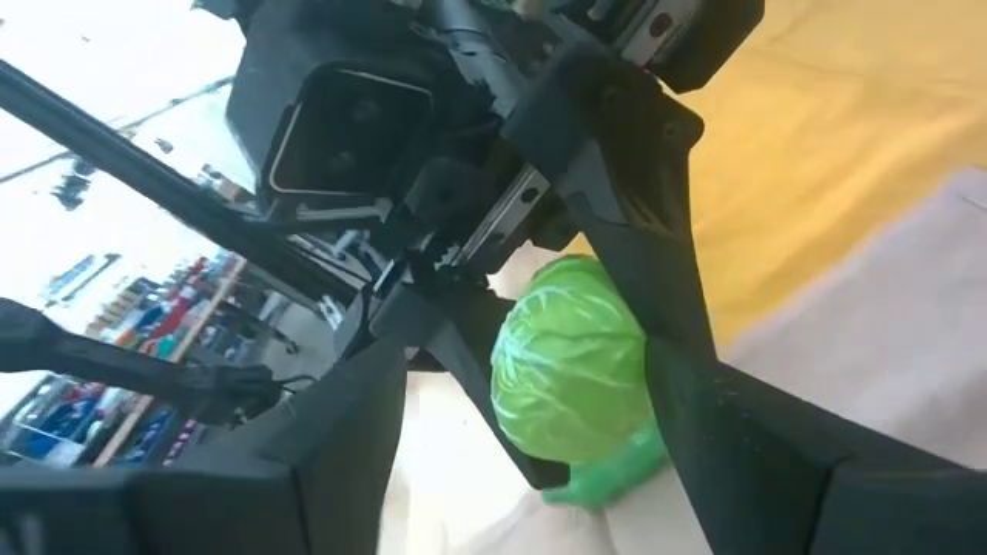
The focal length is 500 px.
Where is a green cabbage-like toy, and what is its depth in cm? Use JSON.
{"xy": [566, 359], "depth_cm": 11.4}
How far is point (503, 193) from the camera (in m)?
0.17
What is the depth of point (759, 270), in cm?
27.5
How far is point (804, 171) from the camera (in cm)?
29.1
